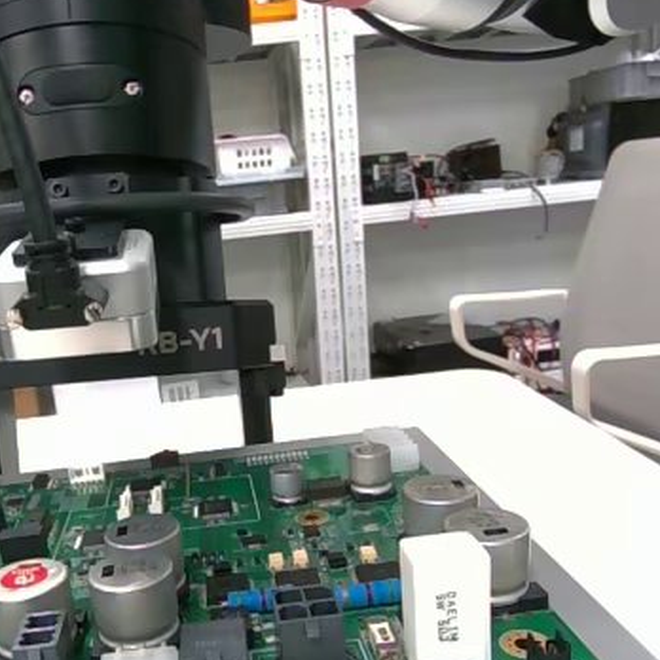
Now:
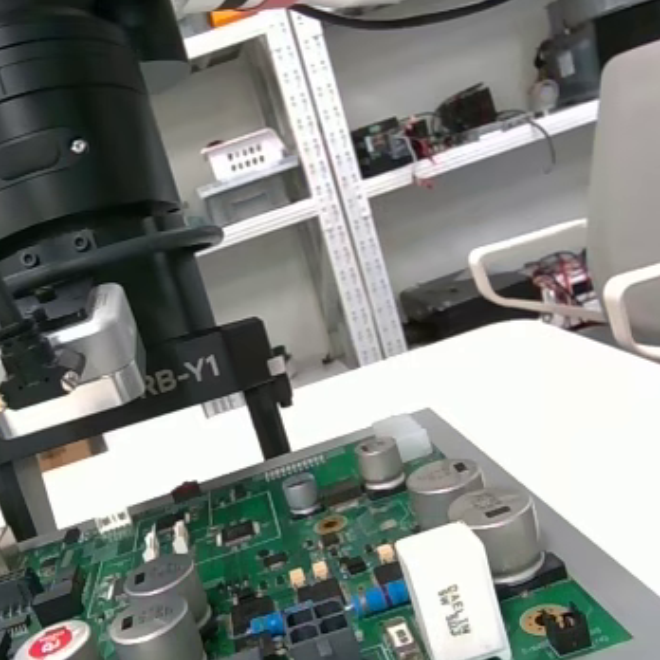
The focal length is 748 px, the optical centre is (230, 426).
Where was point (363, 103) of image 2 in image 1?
[377, 131]
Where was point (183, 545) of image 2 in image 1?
[159, 509]
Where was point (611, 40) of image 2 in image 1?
[620, 128]
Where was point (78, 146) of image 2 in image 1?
[132, 89]
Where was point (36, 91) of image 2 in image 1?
[101, 23]
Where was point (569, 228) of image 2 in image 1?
[549, 296]
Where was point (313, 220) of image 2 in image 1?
[306, 234]
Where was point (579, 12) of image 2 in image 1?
[599, 92]
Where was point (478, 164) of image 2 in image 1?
[475, 215]
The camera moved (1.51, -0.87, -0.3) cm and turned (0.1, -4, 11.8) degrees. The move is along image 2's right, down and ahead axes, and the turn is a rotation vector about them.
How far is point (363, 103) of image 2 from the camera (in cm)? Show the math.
Same point in image 1: (377, 131)
Lens distortion: small
Without the rotation = (377, 131) rotated by (-0.1, 4, -11.8) degrees = (367, 99)
Disparity in x = 367 - 363 = 4 px, too small to triangulate
Depth by eye: about 276.7 cm
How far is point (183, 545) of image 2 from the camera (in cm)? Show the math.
Same point in image 1: (159, 509)
Lens distortion: small
Without the rotation = (159, 509) rotated by (-0.1, 4, -11.8) degrees = (230, 517)
Disparity in x = 230 - 183 = 47 px
Pixels from centre = 230 - 230 = 0 px
Depth = (focal length * move right - pixels from centre * move ahead) / disparity = (748 * 1.51 - 0 * (-0.3)) / 47 = (1129.48 - 0) / 47 = 1129.48 / 47 = 24.0 cm
